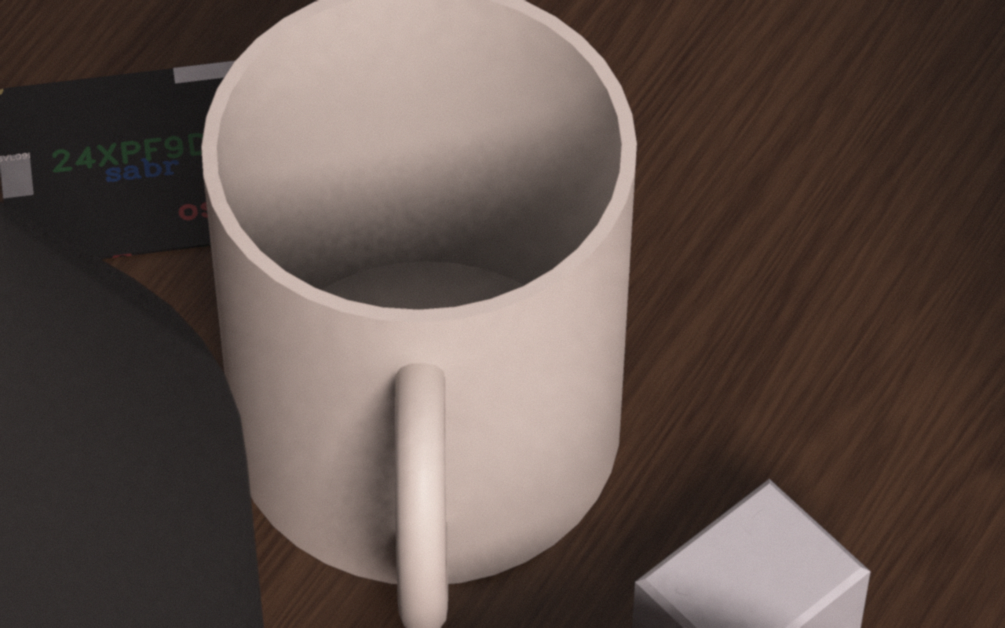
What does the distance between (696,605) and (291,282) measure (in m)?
0.113

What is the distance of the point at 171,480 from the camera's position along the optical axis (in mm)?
481

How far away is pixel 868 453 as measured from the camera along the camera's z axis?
780 millimetres

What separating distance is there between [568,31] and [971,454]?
0.462 feet

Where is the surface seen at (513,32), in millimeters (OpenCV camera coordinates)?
(2, -59, 731)

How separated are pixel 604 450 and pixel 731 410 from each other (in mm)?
40

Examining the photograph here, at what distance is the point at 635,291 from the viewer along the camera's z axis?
0.805m

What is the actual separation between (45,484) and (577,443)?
0.288m

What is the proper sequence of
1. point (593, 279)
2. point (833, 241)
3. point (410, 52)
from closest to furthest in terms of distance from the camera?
point (593, 279) → point (410, 52) → point (833, 241)

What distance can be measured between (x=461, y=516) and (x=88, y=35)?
182 mm

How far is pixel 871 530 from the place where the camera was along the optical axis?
30.23 inches

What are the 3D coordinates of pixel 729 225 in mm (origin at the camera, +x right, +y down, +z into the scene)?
(53, -21, 816)

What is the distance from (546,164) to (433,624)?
112 millimetres

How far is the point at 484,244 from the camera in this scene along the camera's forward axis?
0.796 meters

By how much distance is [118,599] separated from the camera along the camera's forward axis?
0.475 meters

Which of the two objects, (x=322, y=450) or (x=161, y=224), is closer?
(x=322, y=450)

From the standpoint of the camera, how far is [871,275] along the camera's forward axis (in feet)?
2.652

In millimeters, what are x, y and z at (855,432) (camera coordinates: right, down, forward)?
(79, 27, 783)

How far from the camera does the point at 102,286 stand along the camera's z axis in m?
0.482

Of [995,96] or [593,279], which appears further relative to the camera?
[995,96]

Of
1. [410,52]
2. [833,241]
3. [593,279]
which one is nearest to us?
[593,279]

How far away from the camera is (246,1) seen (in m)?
0.856
